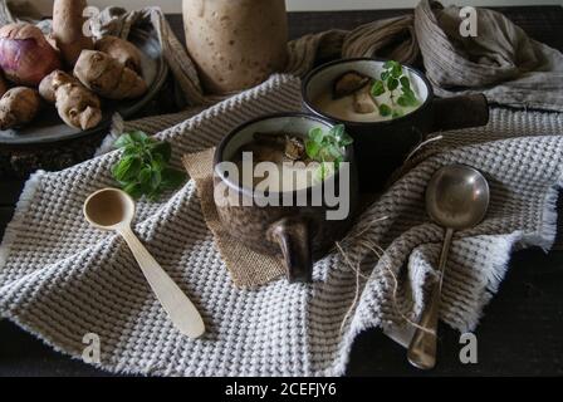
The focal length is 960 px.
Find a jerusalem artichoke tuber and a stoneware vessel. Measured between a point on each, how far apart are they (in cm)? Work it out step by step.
Jerusalem artichoke tuber: at (108, 77), depth ≈ 93.7 cm
Stoneware vessel: at (396, 131), depth ≈ 85.4 cm
Offset across the image ≈ 27.6 cm
Depth offset = 93.7 - 85.4 = 8.3 cm
Total distance = sqrt(offset across the image^2 + depth offset^2) = sqrt(27.6^2 + 8.3^2) = 28.8 cm
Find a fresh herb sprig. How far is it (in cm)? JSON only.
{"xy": [145, 166], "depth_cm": 90.7}
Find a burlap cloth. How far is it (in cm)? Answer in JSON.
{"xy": [225, 243], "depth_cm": 86.2}
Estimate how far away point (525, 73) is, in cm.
100.7
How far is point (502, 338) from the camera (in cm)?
78.5
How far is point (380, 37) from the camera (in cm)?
105.8
